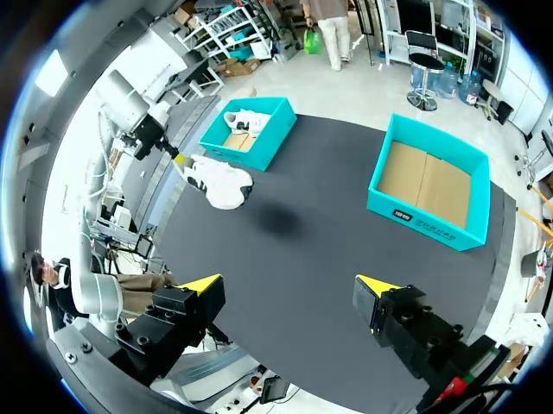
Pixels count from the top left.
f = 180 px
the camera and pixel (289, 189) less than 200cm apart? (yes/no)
Yes.
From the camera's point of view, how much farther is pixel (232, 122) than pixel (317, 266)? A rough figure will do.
Approx. 24cm.
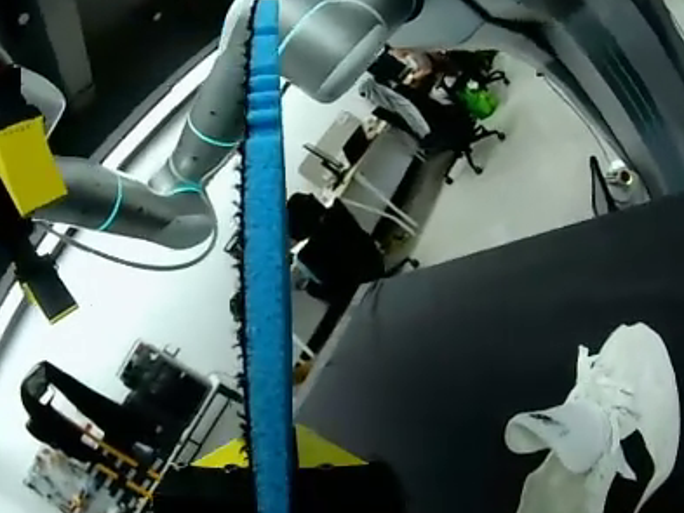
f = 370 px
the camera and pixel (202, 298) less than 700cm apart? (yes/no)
Yes.
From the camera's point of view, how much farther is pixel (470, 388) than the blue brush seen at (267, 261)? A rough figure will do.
Approx. 43cm.
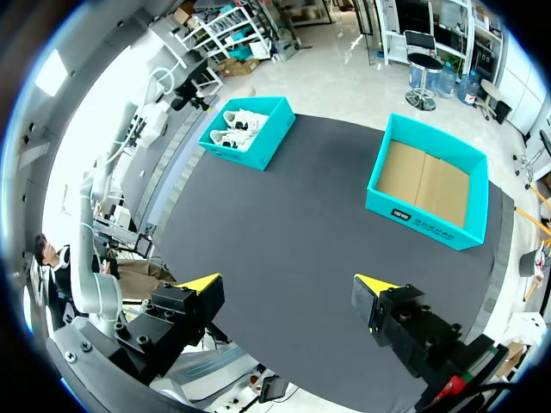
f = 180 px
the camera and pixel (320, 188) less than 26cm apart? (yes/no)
No.
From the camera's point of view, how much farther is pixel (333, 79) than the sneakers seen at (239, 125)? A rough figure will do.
Approx. 109cm.
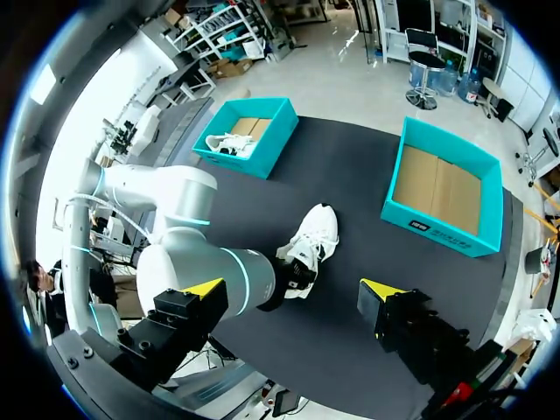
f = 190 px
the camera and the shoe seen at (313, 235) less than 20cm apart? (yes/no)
No.
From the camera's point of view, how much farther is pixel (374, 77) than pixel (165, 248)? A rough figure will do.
Approx. 150cm.
